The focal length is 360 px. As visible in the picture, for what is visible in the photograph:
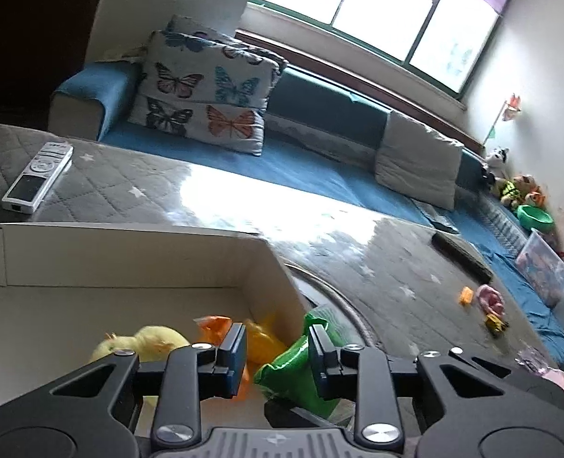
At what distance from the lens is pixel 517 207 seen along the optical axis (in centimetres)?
201.9

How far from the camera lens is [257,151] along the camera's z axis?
1.558 m

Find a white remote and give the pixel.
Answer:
(38, 176)

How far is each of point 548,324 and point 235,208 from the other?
5.700ft

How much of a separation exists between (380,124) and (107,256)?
6.364 ft

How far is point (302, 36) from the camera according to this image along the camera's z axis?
2246 millimetres

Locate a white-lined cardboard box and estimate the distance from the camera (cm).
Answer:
(109,264), 28.3 cm

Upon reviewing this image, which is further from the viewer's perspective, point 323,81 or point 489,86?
point 489,86

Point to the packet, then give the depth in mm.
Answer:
(299,368), 151 mm

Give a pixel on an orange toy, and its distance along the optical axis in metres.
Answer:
(213, 323), 0.255 metres

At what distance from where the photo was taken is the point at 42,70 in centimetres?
164.9

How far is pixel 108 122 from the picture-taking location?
1.147 metres

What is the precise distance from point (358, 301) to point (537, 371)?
1.137ft

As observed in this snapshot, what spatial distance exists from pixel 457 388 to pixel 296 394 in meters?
0.090

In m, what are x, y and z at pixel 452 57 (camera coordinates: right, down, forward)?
(1.506, -1.532, 2.599)

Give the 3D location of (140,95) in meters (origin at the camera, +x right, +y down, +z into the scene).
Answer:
(-0.621, -0.598, 1.397)

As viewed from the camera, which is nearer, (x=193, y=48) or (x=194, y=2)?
(x=193, y=48)

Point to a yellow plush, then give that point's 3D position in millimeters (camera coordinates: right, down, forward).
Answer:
(152,340), at (-87, 74, 217)

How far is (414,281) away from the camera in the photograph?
539 mm

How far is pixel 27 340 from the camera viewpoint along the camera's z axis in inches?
8.53

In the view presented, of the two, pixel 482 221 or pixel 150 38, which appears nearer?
pixel 150 38

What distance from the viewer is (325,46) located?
2307mm
